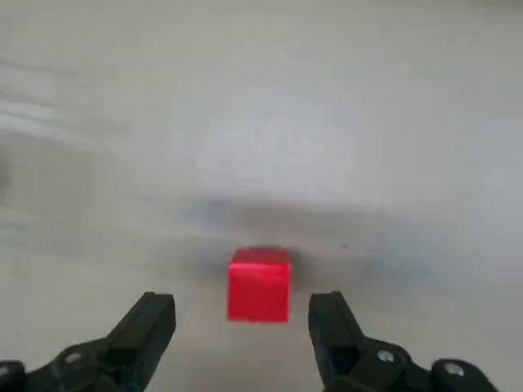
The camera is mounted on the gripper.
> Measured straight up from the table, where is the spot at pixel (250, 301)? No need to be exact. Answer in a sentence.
Its height is 10 cm.
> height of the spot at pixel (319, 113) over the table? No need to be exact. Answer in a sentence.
It's 0 cm up.
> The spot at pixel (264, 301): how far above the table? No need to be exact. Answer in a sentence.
It's 10 cm up.
